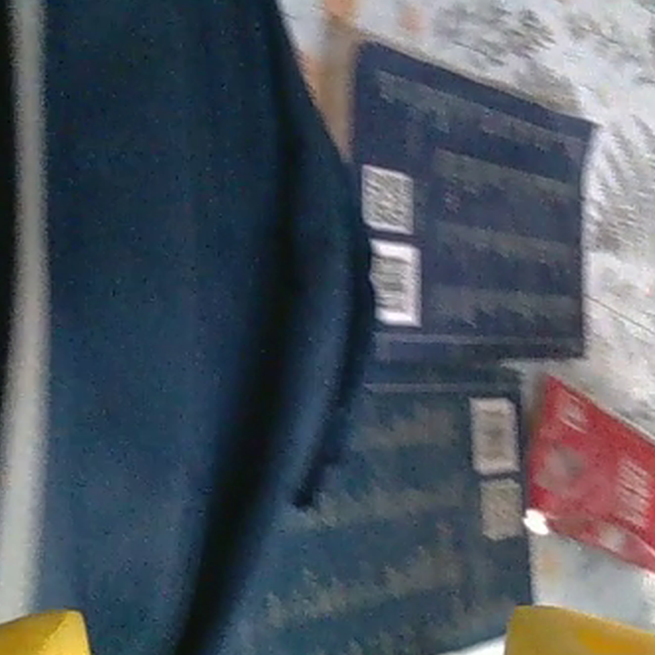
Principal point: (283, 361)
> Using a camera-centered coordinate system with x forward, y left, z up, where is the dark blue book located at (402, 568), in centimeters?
(32.0, -4.9, -8.6)
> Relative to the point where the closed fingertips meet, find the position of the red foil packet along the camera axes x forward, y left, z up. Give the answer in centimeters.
(33.5, -17.5, -3.1)
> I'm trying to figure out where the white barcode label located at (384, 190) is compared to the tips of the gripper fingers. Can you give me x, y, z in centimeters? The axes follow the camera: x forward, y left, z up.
(22.8, -4.0, 10.6)
